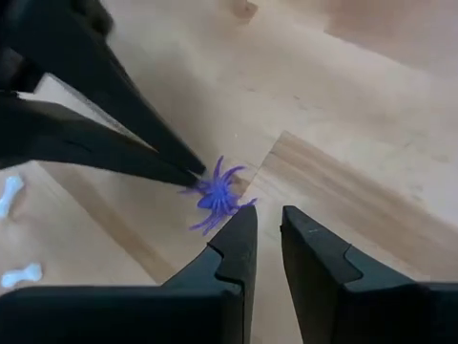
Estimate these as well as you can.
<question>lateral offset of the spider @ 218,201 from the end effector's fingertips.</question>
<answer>Close to 2.2 centimeters left.</answer>
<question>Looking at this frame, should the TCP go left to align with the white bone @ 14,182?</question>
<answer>Yep.</answer>
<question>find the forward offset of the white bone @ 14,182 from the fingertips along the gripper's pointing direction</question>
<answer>Around 7.1 centimeters to go.</answer>
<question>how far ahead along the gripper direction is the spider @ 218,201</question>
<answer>Approx. 2.5 centimeters.</answer>
